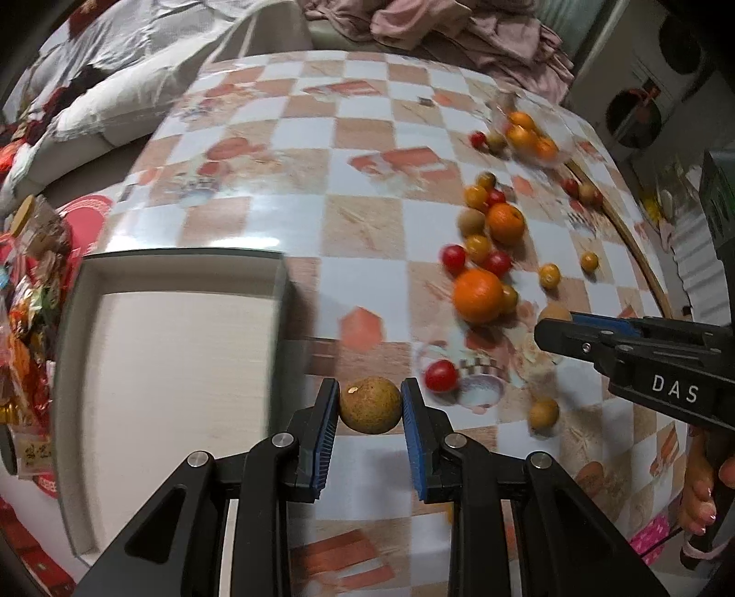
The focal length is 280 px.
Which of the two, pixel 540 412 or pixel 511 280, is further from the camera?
pixel 511 280

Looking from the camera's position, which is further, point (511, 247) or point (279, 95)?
point (279, 95)

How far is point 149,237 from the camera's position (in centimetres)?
19.9

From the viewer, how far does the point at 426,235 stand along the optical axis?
0.224 metres

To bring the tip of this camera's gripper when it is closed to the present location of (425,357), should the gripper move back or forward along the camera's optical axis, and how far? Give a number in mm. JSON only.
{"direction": "forward", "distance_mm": 62}

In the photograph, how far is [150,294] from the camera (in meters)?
0.180

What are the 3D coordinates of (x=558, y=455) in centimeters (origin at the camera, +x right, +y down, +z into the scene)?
(15.8, 11.9, 17.7)

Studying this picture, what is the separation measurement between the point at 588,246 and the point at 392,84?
0.336 metres

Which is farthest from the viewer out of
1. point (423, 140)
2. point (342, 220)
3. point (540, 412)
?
point (423, 140)

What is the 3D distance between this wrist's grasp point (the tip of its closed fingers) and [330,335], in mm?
70

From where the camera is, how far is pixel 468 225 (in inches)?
8.35

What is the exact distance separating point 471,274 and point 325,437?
0.148 meters

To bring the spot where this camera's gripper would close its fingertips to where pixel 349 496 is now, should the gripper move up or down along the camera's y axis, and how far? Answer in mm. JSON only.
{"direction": "down", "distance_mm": 86}

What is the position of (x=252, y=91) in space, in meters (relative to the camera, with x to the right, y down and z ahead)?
(-0.164, -0.309, 0.279)

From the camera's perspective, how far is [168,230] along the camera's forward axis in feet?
0.665

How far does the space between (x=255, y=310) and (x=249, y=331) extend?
16 mm

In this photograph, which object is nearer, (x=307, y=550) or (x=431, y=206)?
(x=307, y=550)

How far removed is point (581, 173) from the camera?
28.3 cm

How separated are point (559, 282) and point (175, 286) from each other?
32.4 cm

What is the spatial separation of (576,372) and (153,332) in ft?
1.167

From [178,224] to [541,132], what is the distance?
0.464 meters

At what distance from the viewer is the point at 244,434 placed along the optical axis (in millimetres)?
159

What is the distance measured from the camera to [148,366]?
16.2 cm

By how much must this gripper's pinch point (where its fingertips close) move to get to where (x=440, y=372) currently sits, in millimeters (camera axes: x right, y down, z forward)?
(45, 3, 44)

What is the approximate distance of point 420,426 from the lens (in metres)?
0.087

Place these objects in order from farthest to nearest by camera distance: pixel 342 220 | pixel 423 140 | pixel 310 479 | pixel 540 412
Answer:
pixel 423 140
pixel 342 220
pixel 540 412
pixel 310 479

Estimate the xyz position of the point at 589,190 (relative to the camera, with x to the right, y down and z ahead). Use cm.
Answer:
(28.0, -15.8, 25.7)
